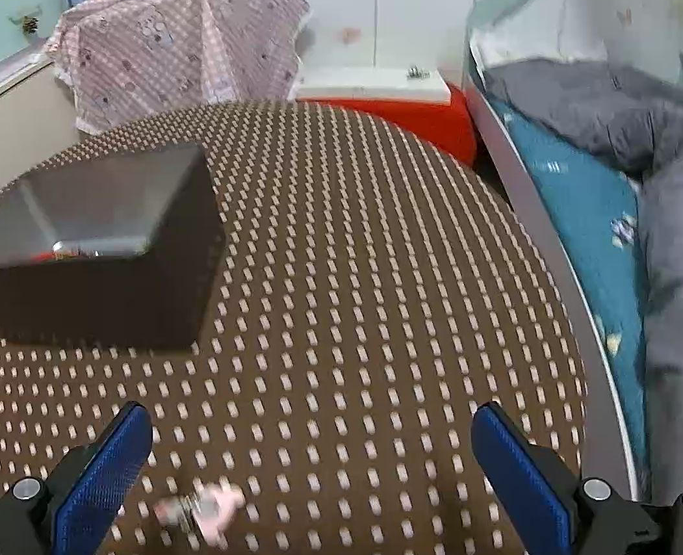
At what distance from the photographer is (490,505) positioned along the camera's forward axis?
0.134 m

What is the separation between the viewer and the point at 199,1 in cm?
75.4

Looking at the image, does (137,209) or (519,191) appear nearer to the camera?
(137,209)

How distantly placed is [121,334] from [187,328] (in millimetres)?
36

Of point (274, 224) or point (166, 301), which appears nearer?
point (166, 301)

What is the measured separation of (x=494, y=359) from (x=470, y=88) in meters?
1.496

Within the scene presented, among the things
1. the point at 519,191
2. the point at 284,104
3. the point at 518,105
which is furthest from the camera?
the point at 518,105

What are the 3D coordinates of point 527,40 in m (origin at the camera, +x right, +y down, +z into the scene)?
(0.780, -0.973, 1.315)

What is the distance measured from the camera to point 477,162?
1461 mm

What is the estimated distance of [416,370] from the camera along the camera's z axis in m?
0.182

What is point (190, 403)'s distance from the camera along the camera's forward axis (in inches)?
6.60

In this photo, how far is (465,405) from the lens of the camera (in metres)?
0.167

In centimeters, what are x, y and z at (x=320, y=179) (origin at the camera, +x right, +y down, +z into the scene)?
(-1.5, -7.4, 29.5)

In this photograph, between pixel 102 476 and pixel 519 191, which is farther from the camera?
pixel 519 191

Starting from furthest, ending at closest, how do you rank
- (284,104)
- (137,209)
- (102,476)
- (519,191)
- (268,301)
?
(519,191) > (284,104) > (137,209) > (268,301) > (102,476)

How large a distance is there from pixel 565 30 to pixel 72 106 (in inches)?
72.02

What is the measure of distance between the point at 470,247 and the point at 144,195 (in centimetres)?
20.6

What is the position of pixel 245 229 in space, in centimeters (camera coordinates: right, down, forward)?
(-6.2, -3.2, 25.4)

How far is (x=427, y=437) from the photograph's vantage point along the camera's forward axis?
0.158 meters

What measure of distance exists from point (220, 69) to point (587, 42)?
1492mm

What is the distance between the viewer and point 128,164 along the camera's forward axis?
21.2 centimetres

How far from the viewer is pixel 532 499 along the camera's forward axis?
7.2 centimetres

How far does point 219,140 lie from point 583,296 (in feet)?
2.034
